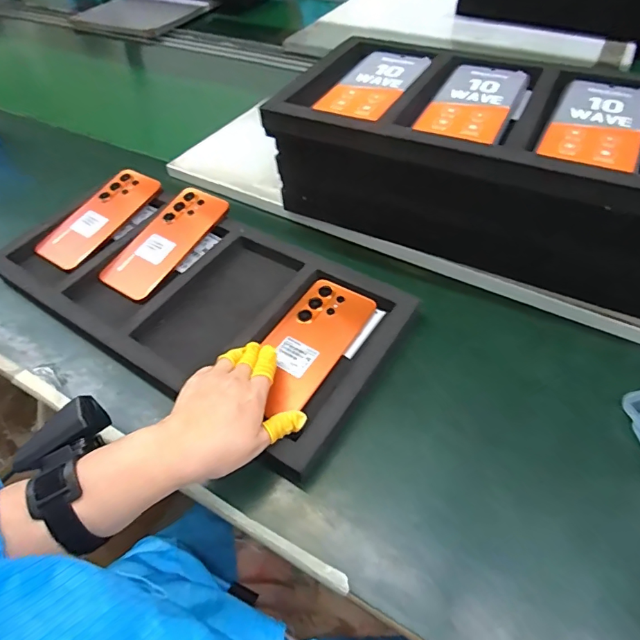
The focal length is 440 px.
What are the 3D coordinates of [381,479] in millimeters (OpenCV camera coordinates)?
(55, 144, 399)

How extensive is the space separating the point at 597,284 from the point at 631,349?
7.7cm

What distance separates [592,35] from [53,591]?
1.293 metres

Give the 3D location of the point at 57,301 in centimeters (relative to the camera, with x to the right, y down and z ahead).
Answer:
(-29.8, -2.1, 50.1)

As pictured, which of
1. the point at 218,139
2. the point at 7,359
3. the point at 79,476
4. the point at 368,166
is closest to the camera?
the point at 79,476

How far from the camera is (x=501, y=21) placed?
103.4 cm

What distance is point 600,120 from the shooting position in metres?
0.406

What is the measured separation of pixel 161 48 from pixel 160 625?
49.31 inches

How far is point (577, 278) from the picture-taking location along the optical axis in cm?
43.5

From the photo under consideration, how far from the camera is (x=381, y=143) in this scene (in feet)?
1.318

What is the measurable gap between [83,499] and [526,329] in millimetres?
420

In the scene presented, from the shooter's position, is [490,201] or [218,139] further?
[218,139]

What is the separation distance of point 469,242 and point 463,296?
6.1 cm

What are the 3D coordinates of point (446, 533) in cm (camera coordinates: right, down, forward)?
(10.4, 17.5, 36.2)

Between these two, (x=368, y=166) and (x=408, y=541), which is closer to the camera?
(x=408, y=541)

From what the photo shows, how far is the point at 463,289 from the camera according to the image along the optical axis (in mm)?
495

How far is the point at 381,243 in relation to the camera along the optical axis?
1.767 ft

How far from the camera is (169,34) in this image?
1.116 m

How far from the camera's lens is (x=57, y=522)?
0.303m

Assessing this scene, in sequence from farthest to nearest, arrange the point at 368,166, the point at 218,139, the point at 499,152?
the point at 218,139
the point at 368,166
the point at 499,152

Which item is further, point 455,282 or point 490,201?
point 455,282

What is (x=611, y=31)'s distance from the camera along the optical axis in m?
0.972

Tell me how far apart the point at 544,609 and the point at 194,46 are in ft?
4.172
